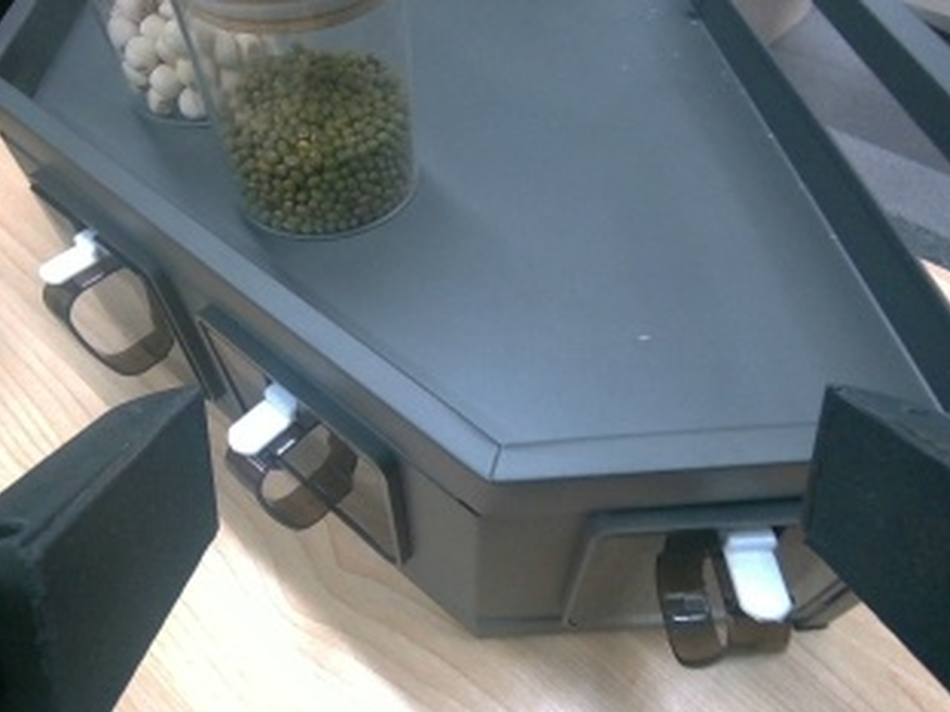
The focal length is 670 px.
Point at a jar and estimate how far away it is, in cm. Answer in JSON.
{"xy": [300, 59], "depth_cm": 16.8}
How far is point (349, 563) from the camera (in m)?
0.274
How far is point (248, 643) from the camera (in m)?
0.256
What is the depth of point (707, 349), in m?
0.186
